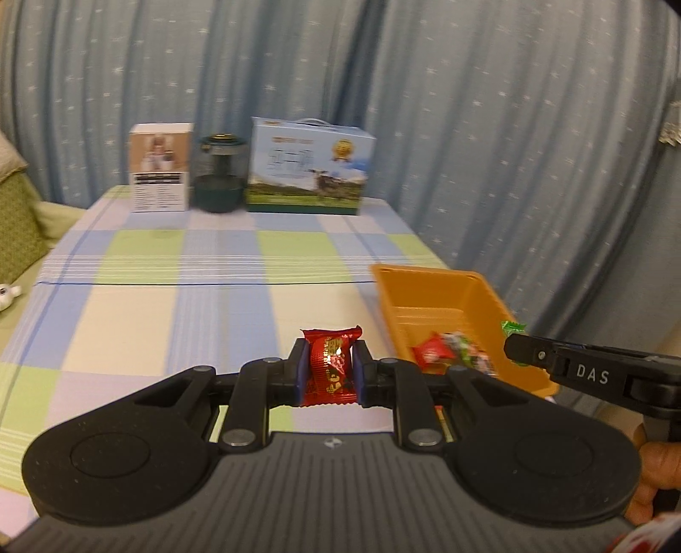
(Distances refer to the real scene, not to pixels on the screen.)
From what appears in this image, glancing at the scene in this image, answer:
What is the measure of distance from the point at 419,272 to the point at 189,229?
1.481 ft

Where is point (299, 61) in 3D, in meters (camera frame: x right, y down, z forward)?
(-0.088, -0.541, 0.703)

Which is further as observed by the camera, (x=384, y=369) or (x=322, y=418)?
(x=322, y=418)

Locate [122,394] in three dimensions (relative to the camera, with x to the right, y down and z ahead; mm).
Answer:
(-241, 145, 287)

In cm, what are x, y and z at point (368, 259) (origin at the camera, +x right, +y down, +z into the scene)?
(7.1, -1.9, 63.1)

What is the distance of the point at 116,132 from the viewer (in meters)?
0.851

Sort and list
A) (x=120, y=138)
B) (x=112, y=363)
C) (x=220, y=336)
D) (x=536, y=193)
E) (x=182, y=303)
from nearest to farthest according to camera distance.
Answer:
(x=112, y=363) < (x=220, y=336) < (x=182, y=303) < (x=120, y=138) < (x=536, y=193)

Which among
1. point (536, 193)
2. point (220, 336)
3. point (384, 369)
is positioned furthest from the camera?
point (536, 193)

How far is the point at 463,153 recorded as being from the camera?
2.923 ft

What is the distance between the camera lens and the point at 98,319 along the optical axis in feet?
1.192

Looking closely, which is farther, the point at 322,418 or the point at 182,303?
the point at 182,303

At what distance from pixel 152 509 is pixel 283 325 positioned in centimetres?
41.2

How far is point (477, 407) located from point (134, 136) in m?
0.716

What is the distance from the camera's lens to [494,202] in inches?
40.18

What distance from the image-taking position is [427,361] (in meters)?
0.394

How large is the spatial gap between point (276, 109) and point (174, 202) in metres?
0.454

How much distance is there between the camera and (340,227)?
2.380ft

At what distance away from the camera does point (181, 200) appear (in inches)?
25.45

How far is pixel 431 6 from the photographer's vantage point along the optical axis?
0.652 metres

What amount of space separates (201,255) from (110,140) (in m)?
0.773

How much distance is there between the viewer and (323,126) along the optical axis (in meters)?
0.697

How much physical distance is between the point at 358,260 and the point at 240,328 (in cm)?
28.6

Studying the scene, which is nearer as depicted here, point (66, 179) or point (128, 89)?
point (128, 89)
